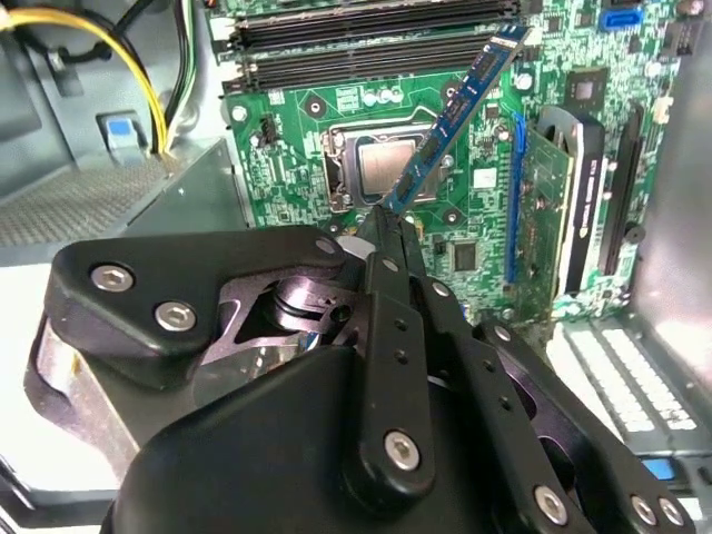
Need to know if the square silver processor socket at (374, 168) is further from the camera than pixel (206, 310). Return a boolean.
true

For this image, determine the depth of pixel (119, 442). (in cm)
6.7 centimetres

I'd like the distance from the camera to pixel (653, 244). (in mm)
270 millimetres

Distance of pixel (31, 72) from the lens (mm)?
246 millimetres

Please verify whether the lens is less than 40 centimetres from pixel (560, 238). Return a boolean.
true

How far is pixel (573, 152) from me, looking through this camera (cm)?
18.9 centimetres

